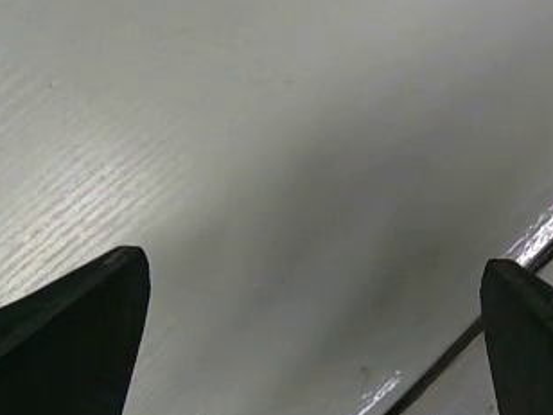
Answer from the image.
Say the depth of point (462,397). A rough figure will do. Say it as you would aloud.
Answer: Two hundred fifty-five millimetres.
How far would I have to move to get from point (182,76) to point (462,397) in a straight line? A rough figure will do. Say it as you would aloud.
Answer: One hundred fifty-three millimetres.
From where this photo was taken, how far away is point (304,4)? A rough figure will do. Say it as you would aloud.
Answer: Two hundred fifty-one millimetres.
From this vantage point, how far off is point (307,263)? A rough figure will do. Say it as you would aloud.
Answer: Two hundred fifty-one millimetres.
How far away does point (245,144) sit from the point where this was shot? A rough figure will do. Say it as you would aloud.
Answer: Two hundred fifty millimetres.
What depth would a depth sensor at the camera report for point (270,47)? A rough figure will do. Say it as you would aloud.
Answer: Two hundred fifty millimetres.
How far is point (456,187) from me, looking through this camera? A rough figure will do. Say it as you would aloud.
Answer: Two hundred fifty-six millimetres.
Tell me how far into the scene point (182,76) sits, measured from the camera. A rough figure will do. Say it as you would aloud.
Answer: Two hundred forty-eight millimetres.
